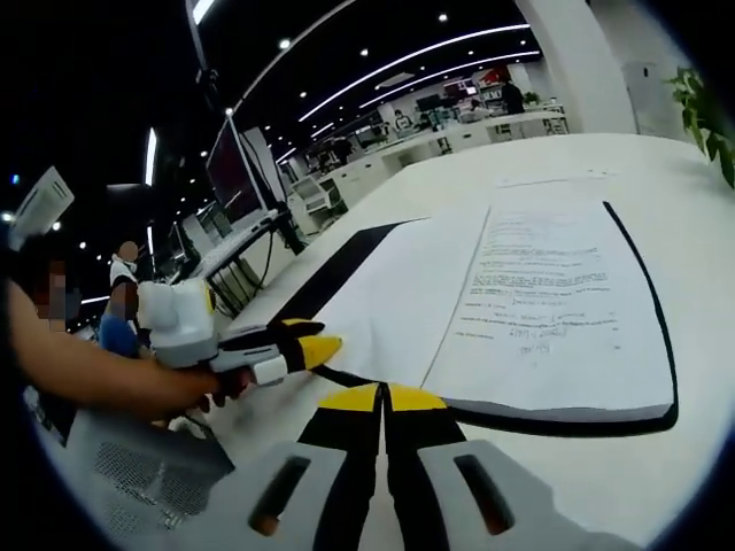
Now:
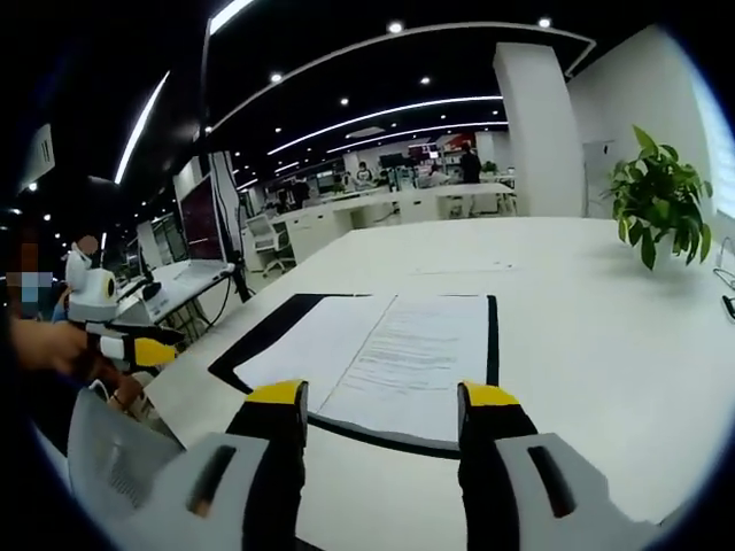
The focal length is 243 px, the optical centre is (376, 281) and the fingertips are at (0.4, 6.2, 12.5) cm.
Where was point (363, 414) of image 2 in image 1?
[504, 385]
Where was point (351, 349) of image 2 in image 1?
[455, 278]
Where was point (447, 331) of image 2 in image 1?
[576, 241]
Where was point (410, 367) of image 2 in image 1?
[550, 294]
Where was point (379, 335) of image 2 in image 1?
[489, 254]
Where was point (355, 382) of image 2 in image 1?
[475, 328]
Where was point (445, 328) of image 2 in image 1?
[573, 237]
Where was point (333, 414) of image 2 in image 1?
[452, 390]
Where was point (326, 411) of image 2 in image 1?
[441, 386]
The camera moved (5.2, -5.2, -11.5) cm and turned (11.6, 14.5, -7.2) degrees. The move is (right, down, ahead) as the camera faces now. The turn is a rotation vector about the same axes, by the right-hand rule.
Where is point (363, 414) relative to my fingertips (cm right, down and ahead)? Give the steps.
In image 1: (504, 385)
Lens distortion: too large to triangulate
Depth ≈ 24.2 cm
Right of the camera ≈ -1.5 cm
Down from the camera ≈ 14.9 cm
Offset = (right, down, depth) − fingertips = (-1.5, 14.9, 24.2) − (0.4, 6.2, 12.5) = (-1.9, 8.7, 11.7) cm
Would closing now pinch that exact spot? no
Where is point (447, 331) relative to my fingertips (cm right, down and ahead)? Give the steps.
In image 1: (576, 241)
Lens distortion: too large to triangulate
Depth ≈ 35.0 cm
Right of the camera ≈ 10.6 cm
Down from the camera ≈ 7.5 cm
Offset = (right, down, depth) − fingertips = (10.6, 7.5, 35.0) − (0.4, 6.2, 12.5) = (10.2, 1.3, 22.5) cm
Would closing now pinch that exact spot? no
